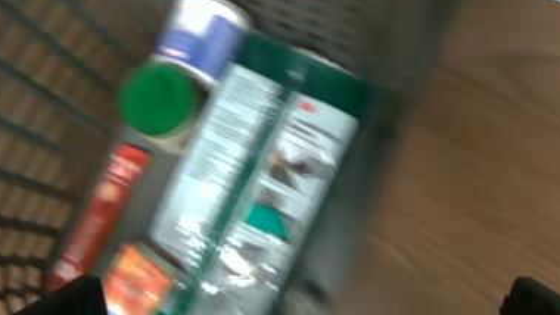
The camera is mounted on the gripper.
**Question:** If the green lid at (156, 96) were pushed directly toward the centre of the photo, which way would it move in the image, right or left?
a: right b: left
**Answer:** a

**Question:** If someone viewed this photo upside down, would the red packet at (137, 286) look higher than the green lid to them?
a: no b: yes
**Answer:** b

